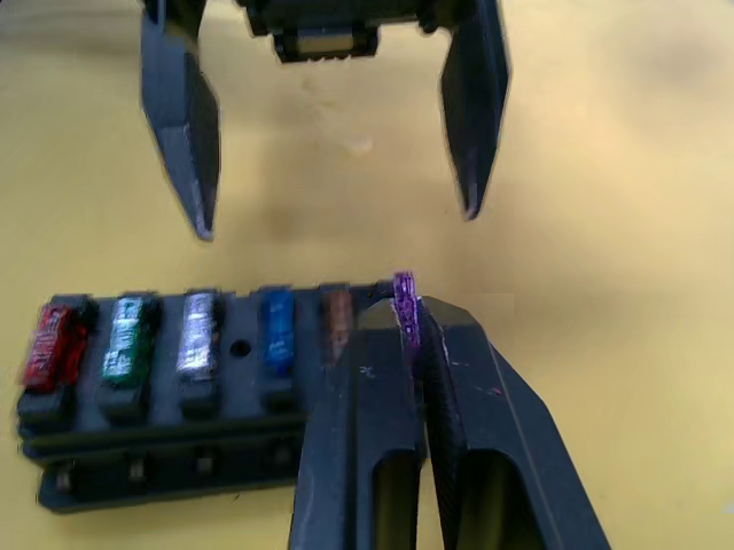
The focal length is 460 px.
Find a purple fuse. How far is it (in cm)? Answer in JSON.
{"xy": [404, 285], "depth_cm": 10.8}
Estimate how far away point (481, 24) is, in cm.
12.7
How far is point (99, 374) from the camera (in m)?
0.108
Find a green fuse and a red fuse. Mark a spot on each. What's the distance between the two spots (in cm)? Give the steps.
Green fuse: pixel (126, 366), depth ≈ 10.1 cm
Red fuse: pixel (60, 343), depth ≈ 10.6 cm
Offset in the image plane ≈ 1.8 cm
Depth offset = 10.6 - 10.1 = 0.5 cm
Distance = sqrt(offset in the image plane^2 + depth offset^2) = sqrt(1.8^2 + 0.5^2) = 1.9 cm
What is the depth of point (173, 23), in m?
0.124
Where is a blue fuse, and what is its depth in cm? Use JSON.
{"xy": [279, 304], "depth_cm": 11.1}
